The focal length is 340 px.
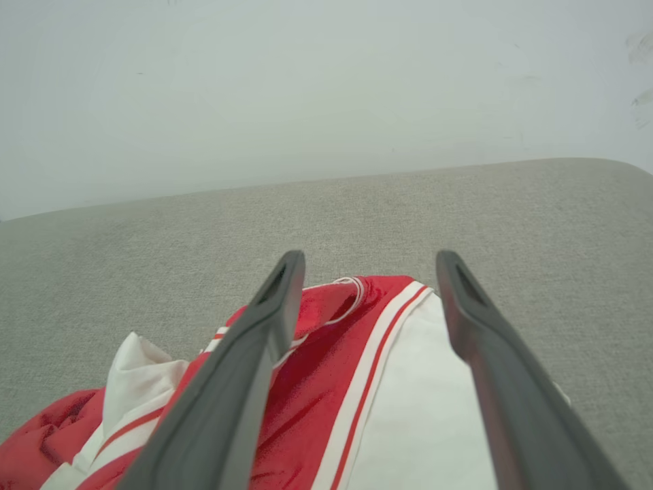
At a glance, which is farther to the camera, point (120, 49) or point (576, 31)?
point (120, 49)

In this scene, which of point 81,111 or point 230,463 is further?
point 81,111

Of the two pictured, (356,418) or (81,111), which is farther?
(81,111)

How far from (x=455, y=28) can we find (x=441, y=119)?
13.6 cm

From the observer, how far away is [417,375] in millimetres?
215

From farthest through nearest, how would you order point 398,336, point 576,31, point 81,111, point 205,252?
point 81,111
point 576,31
point 205,252
point 398,336

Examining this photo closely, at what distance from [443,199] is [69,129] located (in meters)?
0.719

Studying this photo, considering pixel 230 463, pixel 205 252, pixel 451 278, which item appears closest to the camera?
pixel 230 463

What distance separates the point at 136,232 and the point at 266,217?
171 mm

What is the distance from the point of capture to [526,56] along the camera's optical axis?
0.479 metres

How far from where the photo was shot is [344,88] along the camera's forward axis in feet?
1.809

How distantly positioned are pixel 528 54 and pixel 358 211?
39.2 cm

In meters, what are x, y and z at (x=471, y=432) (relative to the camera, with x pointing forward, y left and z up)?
(0.183, -0.083, -0.109)

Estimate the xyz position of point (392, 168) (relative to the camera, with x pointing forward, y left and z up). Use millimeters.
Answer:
(622, -126, 146)

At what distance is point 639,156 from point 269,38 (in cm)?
68.3

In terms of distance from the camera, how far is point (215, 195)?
0.508 meters

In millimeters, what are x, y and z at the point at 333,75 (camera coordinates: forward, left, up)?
(543, -12, 278)

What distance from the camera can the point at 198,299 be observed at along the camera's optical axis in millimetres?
317

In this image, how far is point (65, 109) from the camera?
2.143 ft

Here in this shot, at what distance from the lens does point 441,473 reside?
17.2cm

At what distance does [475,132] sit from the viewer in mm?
559

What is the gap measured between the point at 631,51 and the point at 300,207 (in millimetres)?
570

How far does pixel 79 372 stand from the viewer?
28.2cm
